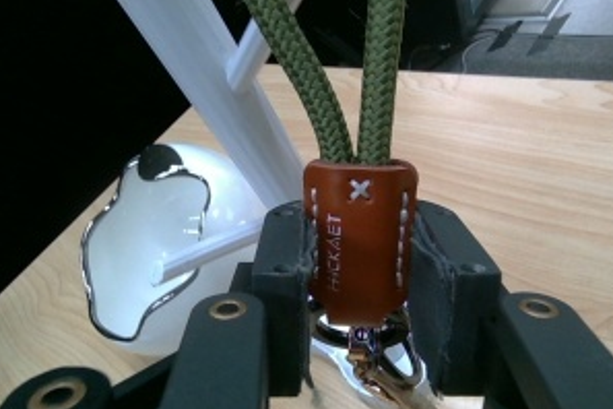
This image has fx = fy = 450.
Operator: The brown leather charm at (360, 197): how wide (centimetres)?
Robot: Approx. 1.8 centimetres
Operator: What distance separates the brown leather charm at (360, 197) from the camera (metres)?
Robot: Approx. 0.081 metres
